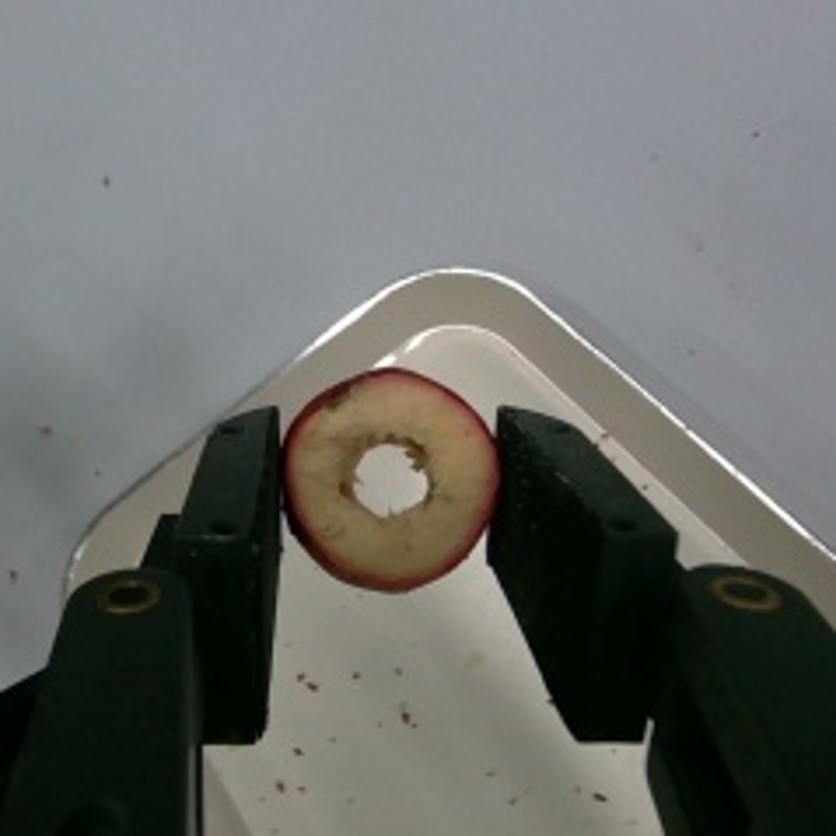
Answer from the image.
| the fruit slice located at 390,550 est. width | 2.3 cm |
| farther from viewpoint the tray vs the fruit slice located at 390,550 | the tray |
